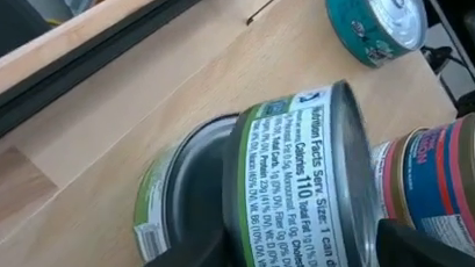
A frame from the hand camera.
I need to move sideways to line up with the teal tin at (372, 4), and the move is 6 cm to the right.
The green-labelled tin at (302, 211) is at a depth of 9 cm.
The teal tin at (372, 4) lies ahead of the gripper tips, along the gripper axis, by 18 cm.
